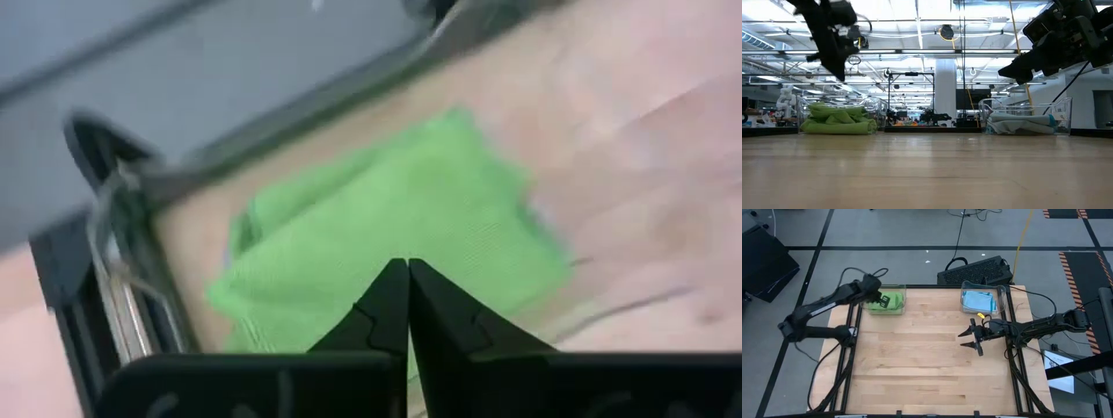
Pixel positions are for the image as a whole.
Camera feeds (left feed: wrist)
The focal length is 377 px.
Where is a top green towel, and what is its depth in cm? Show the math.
Position in the image: (394, 221)
Opposite edges: (227, 316), (524, 193)
Size in pixels = sqrt((524 - 227)^2 + (316 - 193)^2) = 321 px
Actual size: about 19.8 cm
Distance from the camera = focal length * actual size / size in pixels = 377 * 19.8 / 321 = 23.3 cm
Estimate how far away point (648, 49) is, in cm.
28.2
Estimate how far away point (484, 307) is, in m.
0.07
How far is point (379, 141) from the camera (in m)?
0.28
